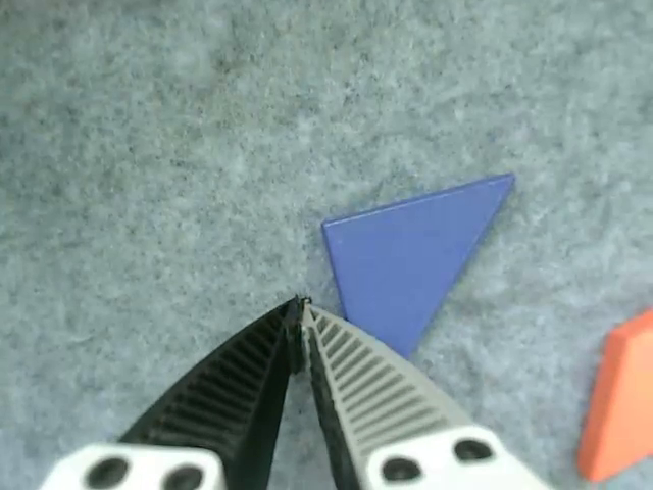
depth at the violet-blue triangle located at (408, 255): 0.112 metres.
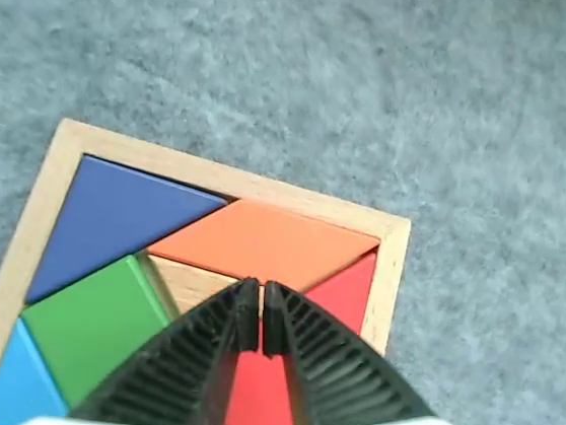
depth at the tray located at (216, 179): 0.152 metres.
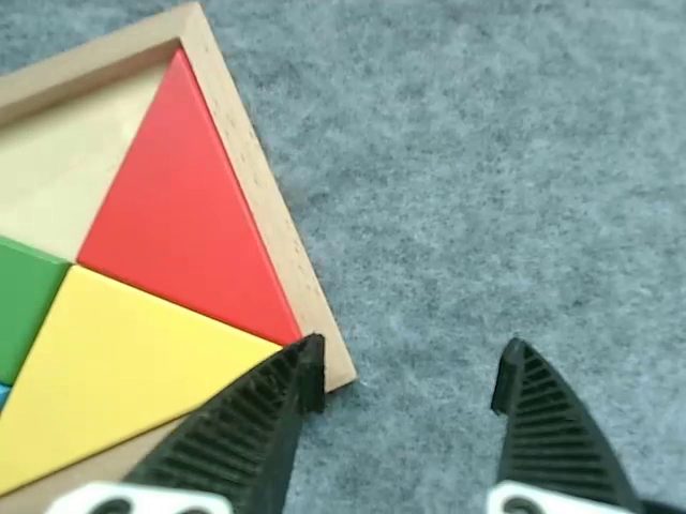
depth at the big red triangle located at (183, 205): 0.137 metres.
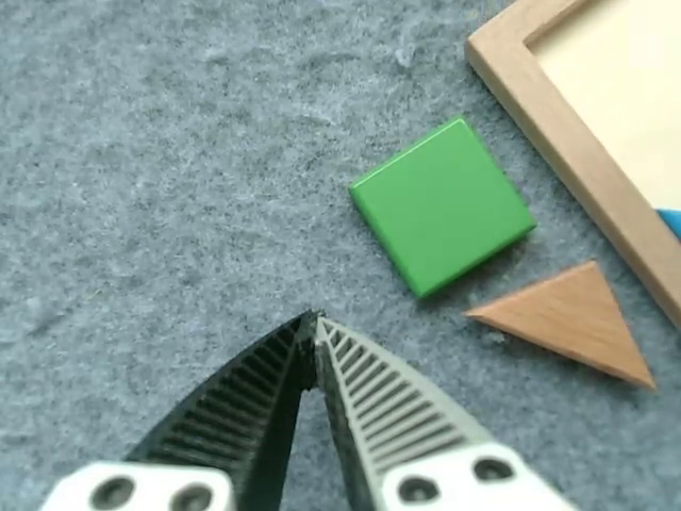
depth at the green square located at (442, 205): 0.122 metres.
